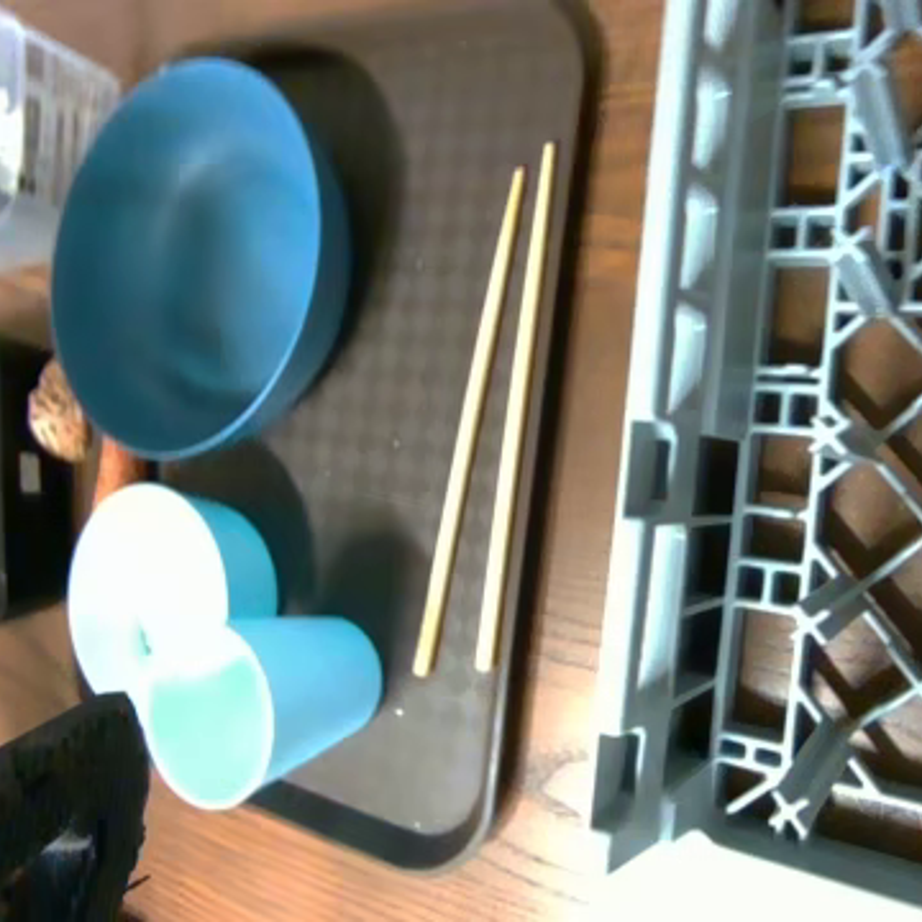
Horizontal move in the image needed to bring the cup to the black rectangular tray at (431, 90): right.
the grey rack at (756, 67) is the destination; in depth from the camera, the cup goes closer
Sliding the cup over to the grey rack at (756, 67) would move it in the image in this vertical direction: up.
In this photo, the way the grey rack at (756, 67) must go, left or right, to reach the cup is left.
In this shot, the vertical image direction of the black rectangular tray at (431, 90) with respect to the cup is up.
